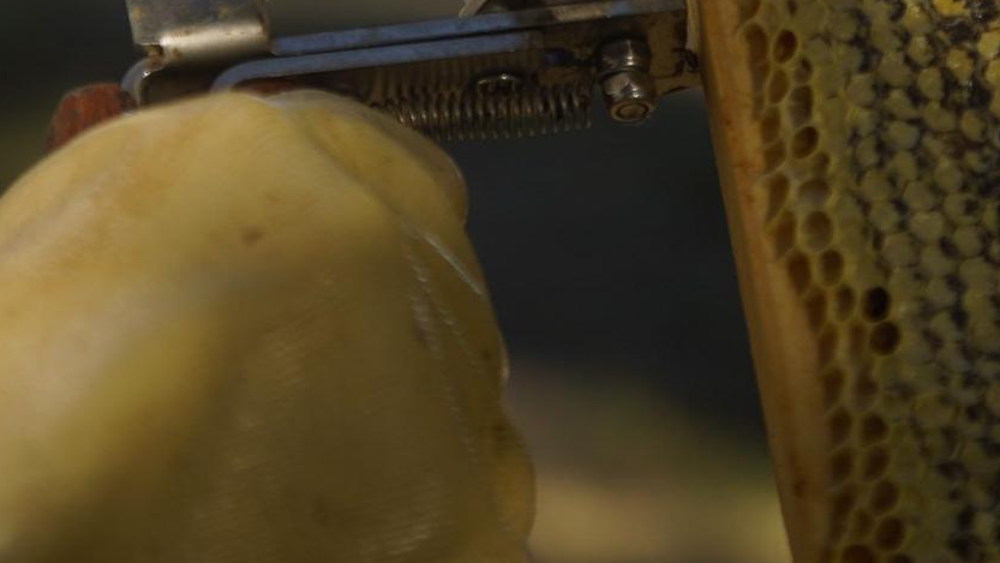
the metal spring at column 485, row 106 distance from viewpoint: 49.7 cm
